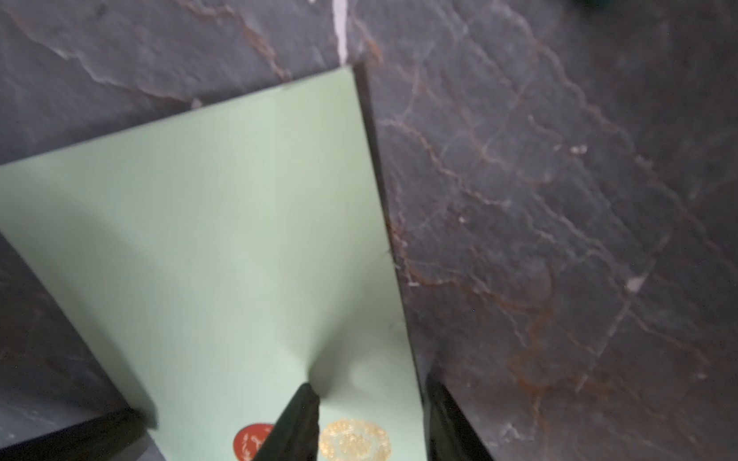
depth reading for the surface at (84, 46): 6.7 centimetres
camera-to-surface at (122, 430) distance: 10.8 centimetres
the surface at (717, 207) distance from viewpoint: 6.2 centimetres
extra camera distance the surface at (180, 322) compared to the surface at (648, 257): 2.6 centimetres
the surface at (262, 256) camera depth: 8.1 centimetres
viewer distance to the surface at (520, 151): 6.3 centimetres
